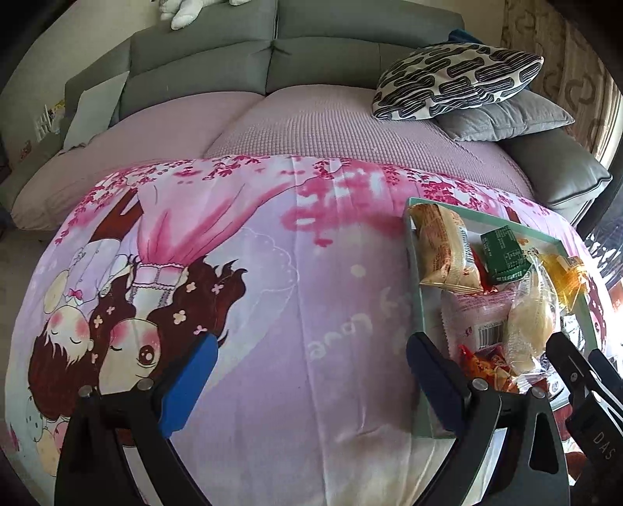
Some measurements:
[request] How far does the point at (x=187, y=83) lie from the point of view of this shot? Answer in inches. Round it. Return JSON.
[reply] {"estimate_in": 25}
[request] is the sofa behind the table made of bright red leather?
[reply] no, the sofa is grey-green with pinkish covers on its seats.
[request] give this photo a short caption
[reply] robot grippers at a snack-laden table
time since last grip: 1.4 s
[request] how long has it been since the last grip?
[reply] 1.4 s
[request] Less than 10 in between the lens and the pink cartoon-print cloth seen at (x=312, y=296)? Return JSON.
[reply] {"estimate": true}
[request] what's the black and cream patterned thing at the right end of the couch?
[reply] it's a throw pillow.
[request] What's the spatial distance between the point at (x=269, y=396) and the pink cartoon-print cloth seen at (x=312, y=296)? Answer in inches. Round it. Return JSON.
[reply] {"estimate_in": 3}
